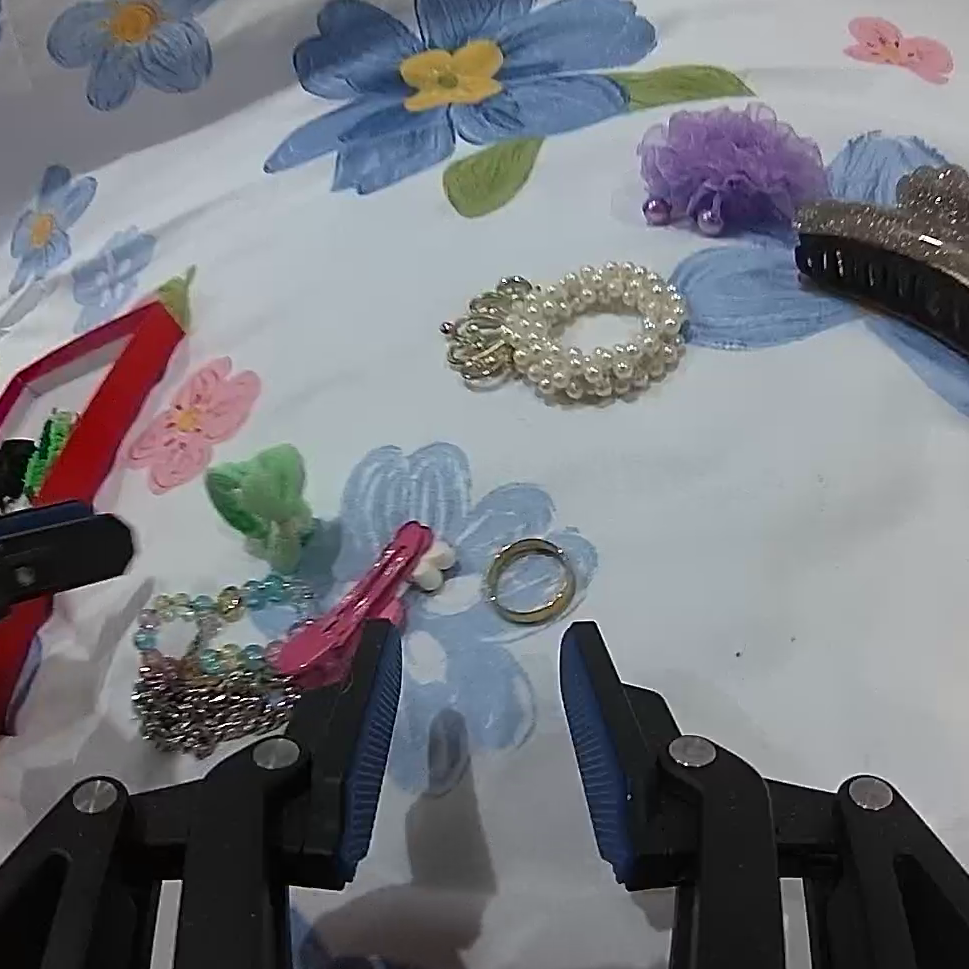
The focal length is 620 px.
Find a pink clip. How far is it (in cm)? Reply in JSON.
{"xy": [315, 656], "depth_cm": 16.1}
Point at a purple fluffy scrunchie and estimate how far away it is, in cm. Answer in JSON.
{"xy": [726, 168], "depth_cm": 20.1}
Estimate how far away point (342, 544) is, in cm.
19.3
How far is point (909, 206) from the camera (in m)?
0.148
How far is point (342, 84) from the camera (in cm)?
40.0
